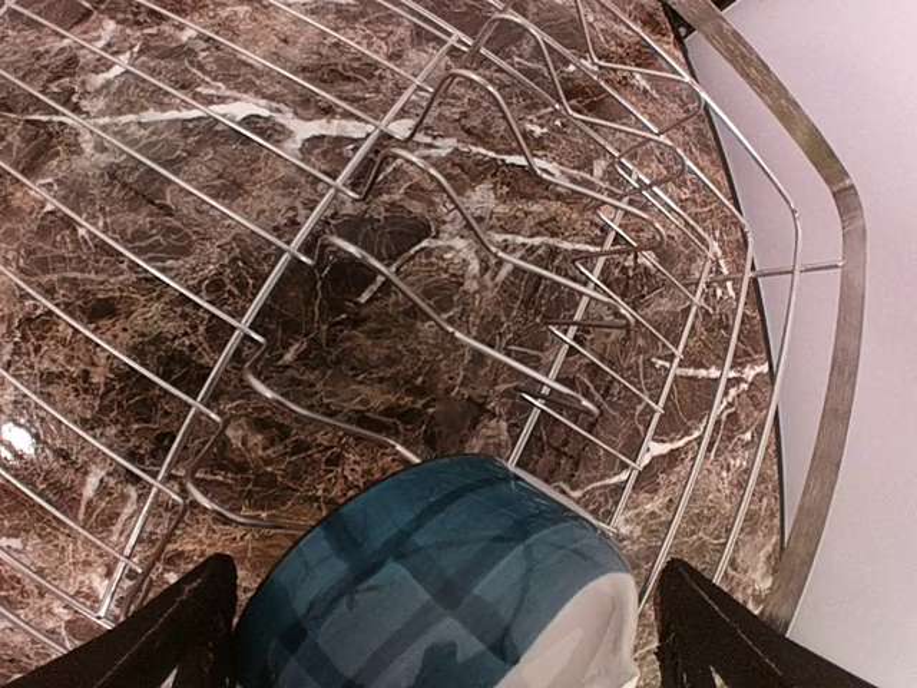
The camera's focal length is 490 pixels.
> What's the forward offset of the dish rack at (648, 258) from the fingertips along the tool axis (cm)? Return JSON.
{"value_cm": 18.7}
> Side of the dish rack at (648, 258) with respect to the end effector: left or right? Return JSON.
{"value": "right"}
